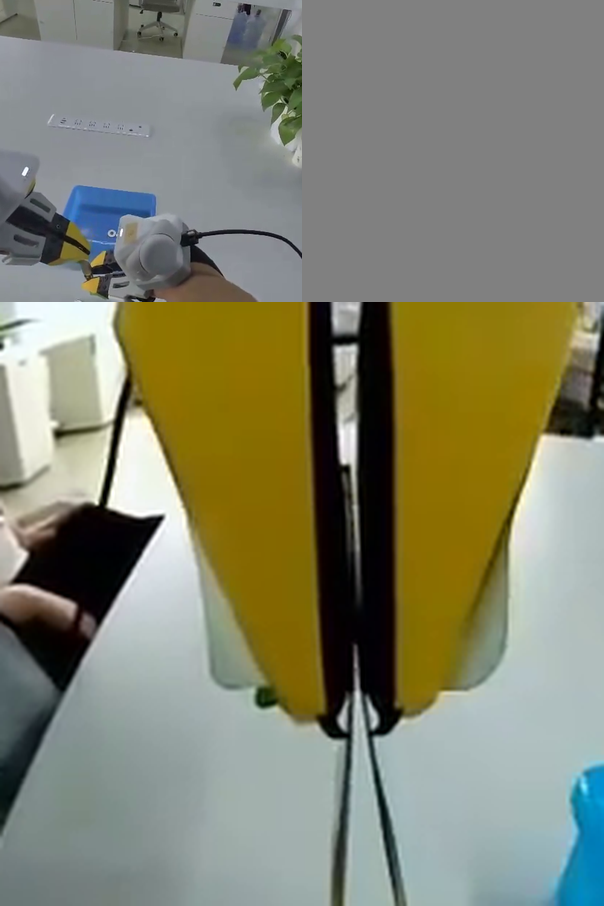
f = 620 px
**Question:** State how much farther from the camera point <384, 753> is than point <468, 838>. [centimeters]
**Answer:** 4.0cm

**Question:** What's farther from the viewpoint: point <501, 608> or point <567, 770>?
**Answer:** Point <567, 770>

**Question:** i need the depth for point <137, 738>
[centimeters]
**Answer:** 25.7cm

